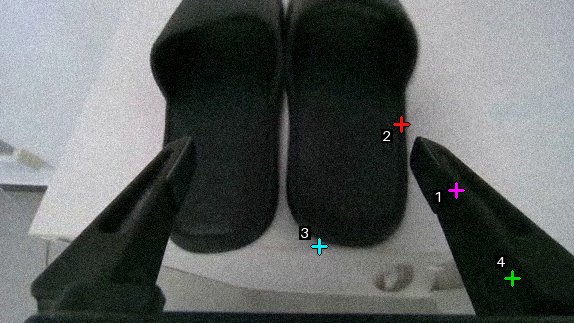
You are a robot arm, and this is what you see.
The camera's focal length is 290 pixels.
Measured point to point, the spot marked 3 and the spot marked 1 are 10 cm apart.
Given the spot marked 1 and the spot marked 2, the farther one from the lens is the spot marked 2.
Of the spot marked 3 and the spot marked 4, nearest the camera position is the spot marked 4.
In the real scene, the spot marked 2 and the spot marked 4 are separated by 14 cm, point to point.
